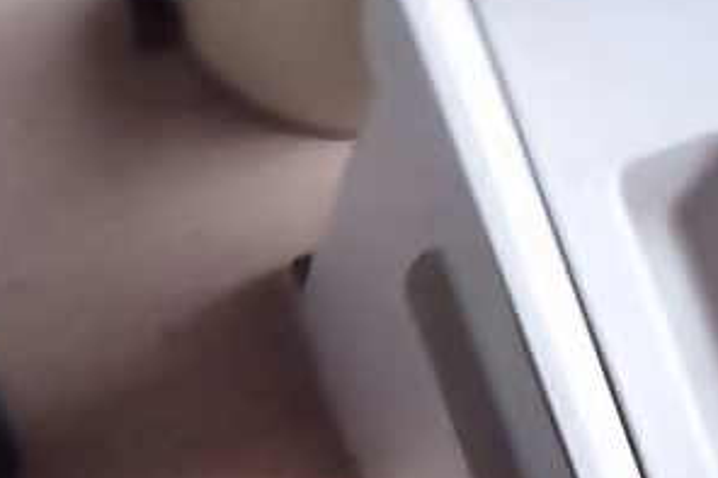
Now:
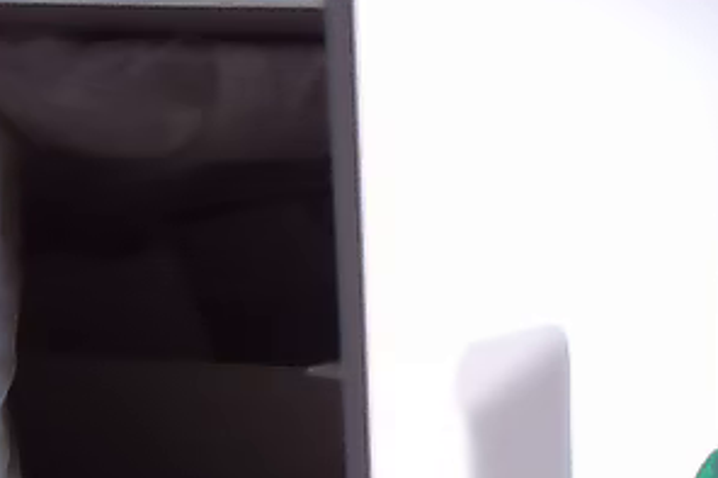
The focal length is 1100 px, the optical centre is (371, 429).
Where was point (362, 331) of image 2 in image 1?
moved
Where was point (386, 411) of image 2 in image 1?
moved
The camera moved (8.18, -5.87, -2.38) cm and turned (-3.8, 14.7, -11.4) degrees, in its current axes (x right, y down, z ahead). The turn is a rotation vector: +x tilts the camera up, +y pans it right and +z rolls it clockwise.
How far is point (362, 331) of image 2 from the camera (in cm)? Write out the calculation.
Match in image 1: it moved, so can't triangulate
Estimated depth ≈ 12.0 cm
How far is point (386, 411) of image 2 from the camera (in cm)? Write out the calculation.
Match in image 1: it moved, so can't triangulate
Estimated depth ≈ 12.1 cm
